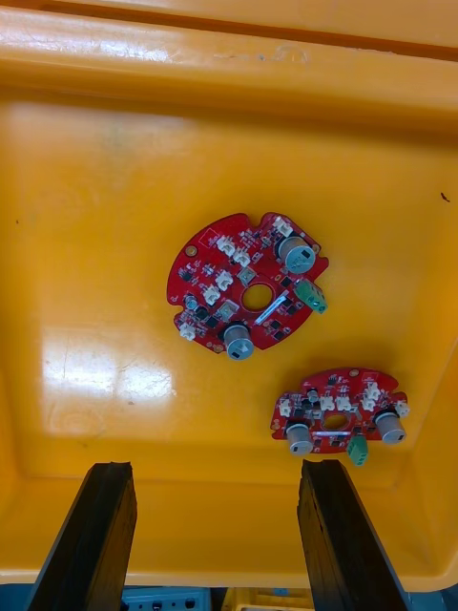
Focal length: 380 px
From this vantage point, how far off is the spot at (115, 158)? The spot at (115, 158) appears at a camera distance of 19.4 cm.
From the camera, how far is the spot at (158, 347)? The camera sees the spot at (158, 347) at a depth of 24.2 cm.
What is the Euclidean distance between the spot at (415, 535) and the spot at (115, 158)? The vector from the spot at (415, 535) to the spot at (115, 158) has a length of 32.8 cm.
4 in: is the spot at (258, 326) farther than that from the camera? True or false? true
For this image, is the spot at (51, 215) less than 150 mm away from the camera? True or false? false
